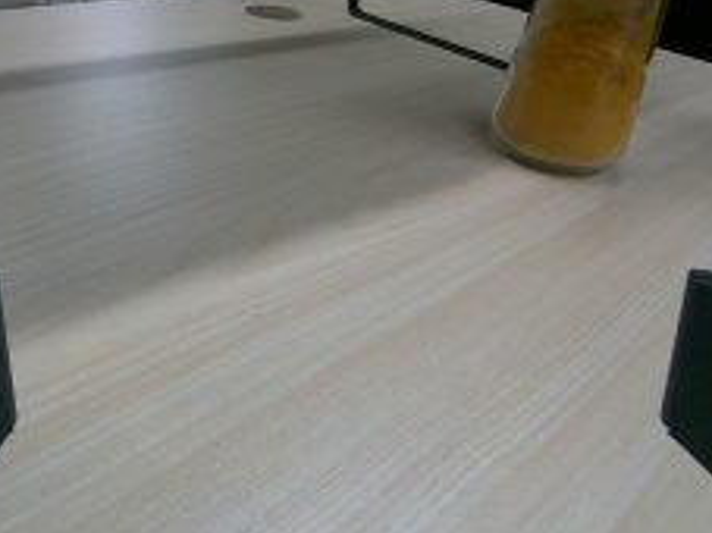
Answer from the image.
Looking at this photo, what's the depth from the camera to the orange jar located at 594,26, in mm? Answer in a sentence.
The orange jar located at 594,26 sits about 397 millimeters away.
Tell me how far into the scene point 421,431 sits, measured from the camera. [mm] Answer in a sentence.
It's 232 millimeters away.
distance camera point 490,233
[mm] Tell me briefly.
Roughly 357 millimeters.
